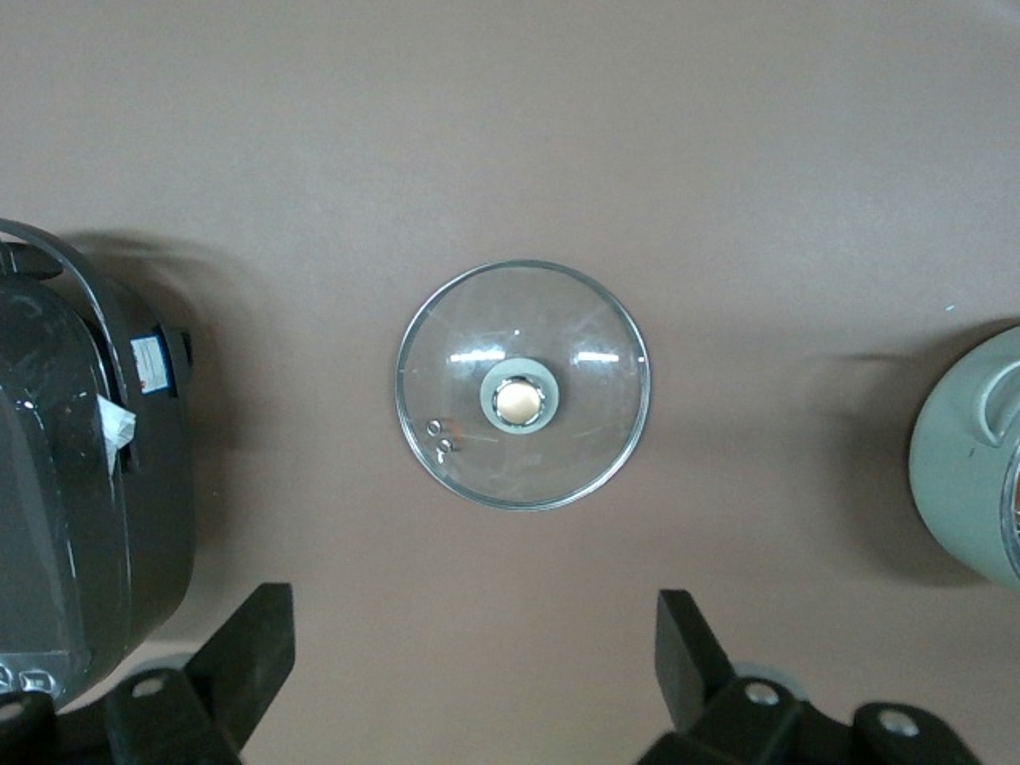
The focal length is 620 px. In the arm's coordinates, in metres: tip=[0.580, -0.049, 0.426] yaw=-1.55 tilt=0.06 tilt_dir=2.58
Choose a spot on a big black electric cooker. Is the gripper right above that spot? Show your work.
Big black electric cooker: at (80, 462)
Spot straight below the gripper: (518, 401)
Gap right in the image ≈ -0.312 m
Gap up in the image ≈ -0.025 m
Image right, in the arm's axes = (cos(yaw), sin(yaw)) = (cos(-1.55), sin(-1.55)) = (0.021, -1.000)
Image up, in the arm's axes = (-sin(yaw), cos(yaw)) = (1.000, 0.021)
Move = gap right × image right + gap up × image up = -0.312 × (0.021, -1.000) + (-0.025) × (1.000, 0.021) = (-0.032, 0.311) m
Target = tip + move = (0.580, -0.049) + (-0.032, 0.311) = (0.548, 0.262) m
Distance to move = √((-0.032)² + 0.311²) = 0.313 m
Lined up (within 0.02 m)? 0.313 ≥ 0.02, so no
